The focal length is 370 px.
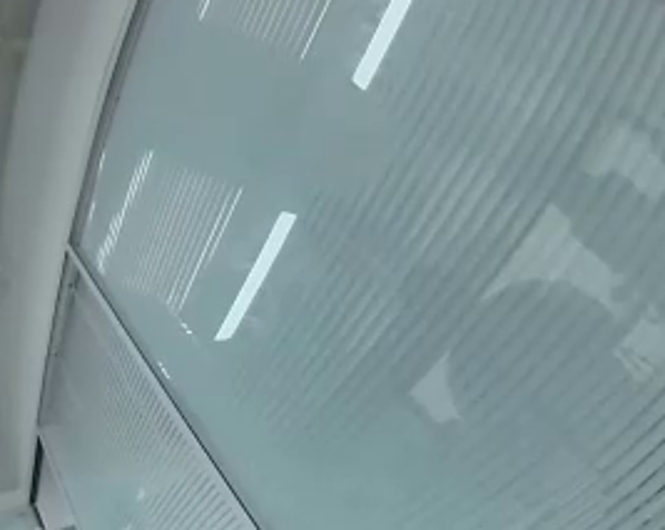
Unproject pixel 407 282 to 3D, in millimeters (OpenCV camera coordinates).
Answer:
(104, 23, 554)

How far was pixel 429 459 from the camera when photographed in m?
0.51

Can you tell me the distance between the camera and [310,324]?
24.67 inches

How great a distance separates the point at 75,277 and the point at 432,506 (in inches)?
50.78

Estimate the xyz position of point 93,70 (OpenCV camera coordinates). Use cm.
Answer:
(-71.1, -68.6, 105.0)

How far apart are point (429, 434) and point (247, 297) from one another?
1.278 ft

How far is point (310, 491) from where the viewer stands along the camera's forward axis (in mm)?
591

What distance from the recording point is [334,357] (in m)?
0.60

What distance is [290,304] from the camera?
0.65m

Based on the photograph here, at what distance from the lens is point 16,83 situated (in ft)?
5.02

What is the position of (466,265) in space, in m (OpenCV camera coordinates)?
(0.174, -0.003, 0.517)

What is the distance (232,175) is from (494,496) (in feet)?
2.24

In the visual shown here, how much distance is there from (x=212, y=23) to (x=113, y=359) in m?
0.92

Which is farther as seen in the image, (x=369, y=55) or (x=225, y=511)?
(x=225, y=511)

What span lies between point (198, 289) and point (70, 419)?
0.96 m

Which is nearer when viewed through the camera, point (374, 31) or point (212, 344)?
point (374, 31)

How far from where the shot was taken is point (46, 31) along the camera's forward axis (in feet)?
4.45

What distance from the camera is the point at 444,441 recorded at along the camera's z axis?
504 millimetres

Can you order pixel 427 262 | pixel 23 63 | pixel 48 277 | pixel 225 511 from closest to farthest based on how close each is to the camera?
1. pixel 427 262
2. pixel 225 511
3. pixel 48 277
4. pixel 23 63

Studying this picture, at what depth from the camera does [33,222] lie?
1315 mm

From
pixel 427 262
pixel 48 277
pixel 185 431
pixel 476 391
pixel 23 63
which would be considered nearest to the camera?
pixel 476 391

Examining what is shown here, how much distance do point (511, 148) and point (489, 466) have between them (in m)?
0.40

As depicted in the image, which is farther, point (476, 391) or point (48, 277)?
point (48, 277)
